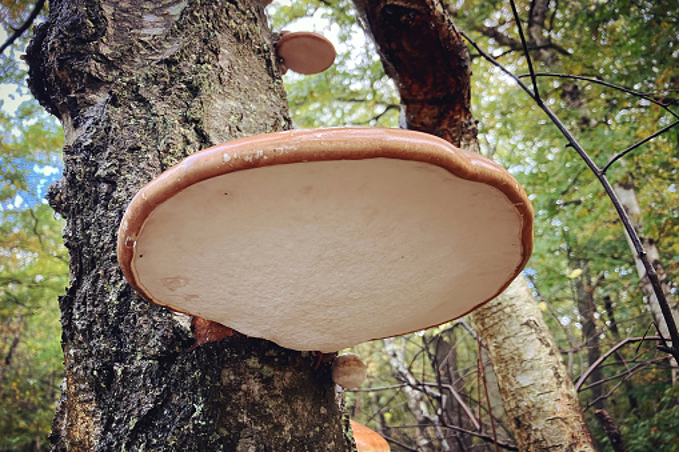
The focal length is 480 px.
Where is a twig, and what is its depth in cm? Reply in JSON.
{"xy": [604, 84], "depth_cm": 50.6}
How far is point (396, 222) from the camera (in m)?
0.337
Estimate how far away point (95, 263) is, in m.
0.439
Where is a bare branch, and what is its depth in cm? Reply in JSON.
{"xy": [607, 355], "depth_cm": 76.9}
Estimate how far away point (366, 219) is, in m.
0.334
